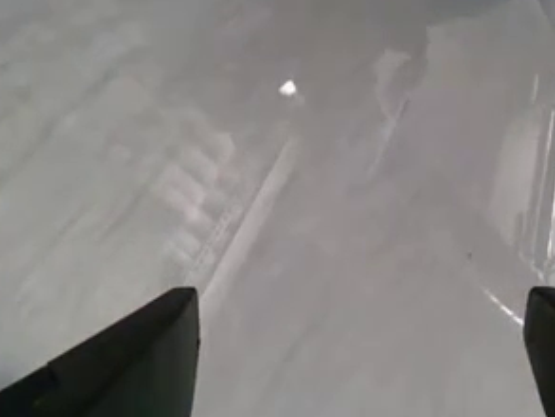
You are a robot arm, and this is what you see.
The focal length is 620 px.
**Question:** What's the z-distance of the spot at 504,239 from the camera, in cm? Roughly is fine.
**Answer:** 29 cm

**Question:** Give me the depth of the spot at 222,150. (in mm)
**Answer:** 203 mm

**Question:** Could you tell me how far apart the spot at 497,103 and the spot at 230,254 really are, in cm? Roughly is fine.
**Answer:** 21 cm

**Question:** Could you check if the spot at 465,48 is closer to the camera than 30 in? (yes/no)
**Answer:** yes

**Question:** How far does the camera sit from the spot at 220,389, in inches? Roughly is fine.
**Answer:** 7 in

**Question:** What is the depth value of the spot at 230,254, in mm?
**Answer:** 190 mm

